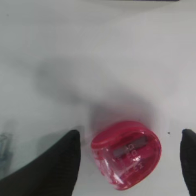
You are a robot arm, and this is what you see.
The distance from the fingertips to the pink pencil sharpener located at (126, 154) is 6 mm.
